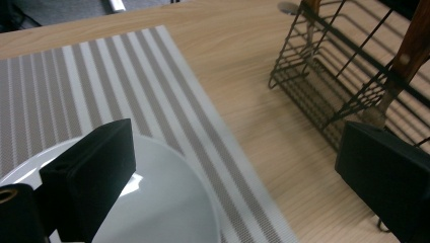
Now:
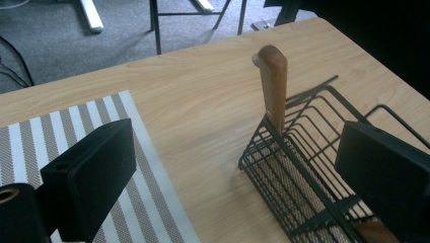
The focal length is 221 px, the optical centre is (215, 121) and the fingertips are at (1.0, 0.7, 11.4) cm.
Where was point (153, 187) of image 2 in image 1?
[190, 97]
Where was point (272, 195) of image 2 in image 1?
[307, 107]
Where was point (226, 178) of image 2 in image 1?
[257, 95]
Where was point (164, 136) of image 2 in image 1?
[199, 60]
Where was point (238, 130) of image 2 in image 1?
[266, 59]
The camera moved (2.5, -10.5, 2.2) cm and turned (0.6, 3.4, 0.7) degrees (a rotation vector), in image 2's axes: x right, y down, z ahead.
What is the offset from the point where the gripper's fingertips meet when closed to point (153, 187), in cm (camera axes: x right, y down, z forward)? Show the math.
Same point in image 1: (190, 97)
Lens distortion: small
Without the rotation = (190, 97) rotated by (-0.6, -3.4, -0.7) degrees = (176, 100)
Disparity in y = 100 - 187 = -87 px
Pixels from centre = 100 - 121 = -21 px
Depth = (focal length * move down - pixels from centre * move ahead) / disparity = (221 * (-10.5) - (-21) * 2.2) / (-87) = (-2320.5 - (-46.2)) / (-87) = -2274.3 / (-87) = 26.1 cm
Right of the camera = (x - centre x) * depth / focal length = (153 - 215) * 26.1 / 221 = -7.3 cm
Down from the camera = (y - centre y) * depth / focal length = (187 - 121) * 26.1 / 221 = 7.8 cm
Offset = (right, down, depth) - fingertips = (-7.3, 7.8, 26.1) - (1.0, 0.7, 11.4) = (-8.3, 7.1, 14.7) cm
Between the fingers? no
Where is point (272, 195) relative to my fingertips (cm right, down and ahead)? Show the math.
Same point in image 1: (307, 107)
Lens distortion: small
Without the rotation = (307, 107) rotated by (-0.6, -3.4, -0.7) degrees = (292, 109)
Disparity in y = 109 - 195 = -86 px
Pixels from centre = 109 - 121 = -12 px
Depth = (focal length * move down - pixels from centre * move ahead) / disparity = (221 * (-10.5) - (-12) * 2.2) / (-86) = (-2320.5 - (-26.4)) / (-86) = -2294.1 / (-86) = 26.7 cm
Right of the camera = (x - centre x) * depth / focal length = (272 - 215) * 26.7 / 221 = 6.9 cm
Down from the camera = (y - centre y) * depth / focal length = (195 - 121) * 26.7 / 221 = 8.9 cm
Offset = (right, down, depth) - fingertips = (6.9, 8.9, 26.7) - (1.0, 0.7, 11.4) = (5.9, 8.2, 15.3) cm
Between the fingers? no
